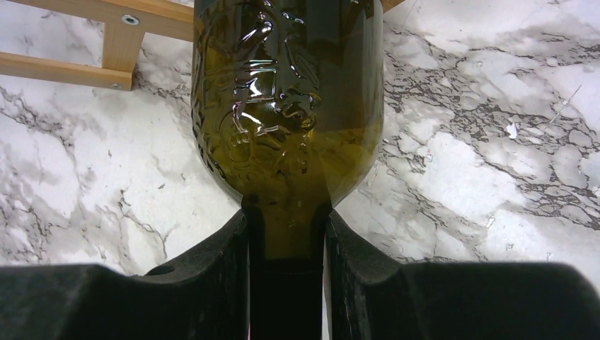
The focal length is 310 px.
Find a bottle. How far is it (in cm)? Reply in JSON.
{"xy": [288, 66], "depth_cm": 9.6}
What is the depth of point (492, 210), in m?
0.18
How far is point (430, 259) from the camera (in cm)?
19.0
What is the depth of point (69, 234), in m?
0.25
